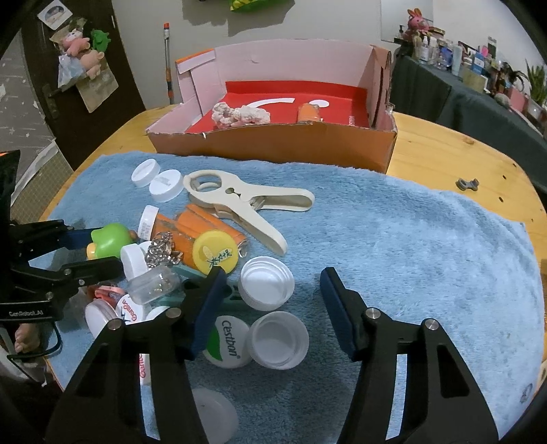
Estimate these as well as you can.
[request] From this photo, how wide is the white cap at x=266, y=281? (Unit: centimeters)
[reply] 3.1 centimeters
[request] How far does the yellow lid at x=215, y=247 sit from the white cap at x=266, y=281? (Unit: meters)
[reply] 0.037 meters
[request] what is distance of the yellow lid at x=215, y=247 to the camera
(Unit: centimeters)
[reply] 12.4 centimeters
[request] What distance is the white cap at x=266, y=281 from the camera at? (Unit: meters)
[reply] 0.116 meters
